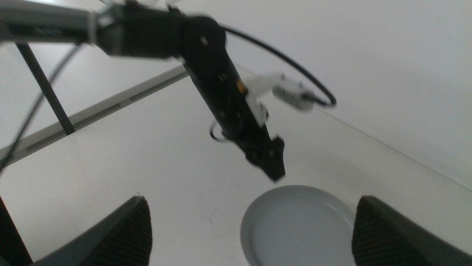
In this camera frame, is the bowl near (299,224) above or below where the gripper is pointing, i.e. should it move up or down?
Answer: Down.
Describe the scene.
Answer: A black robot arm reaches in from the upper left over a plain white surface. A round, shallow grey dish sits on the surface near the bottom, and dark, blurry gripper fingers show at the lower edge.
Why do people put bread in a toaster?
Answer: They do it to make the bread warm, brown and crisp.
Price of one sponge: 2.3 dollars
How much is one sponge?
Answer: One sponge costs 2.3 dollars.
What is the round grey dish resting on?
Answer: It is resting on a plain white surface.
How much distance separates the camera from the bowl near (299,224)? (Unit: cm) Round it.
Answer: Around 53 centimeters.
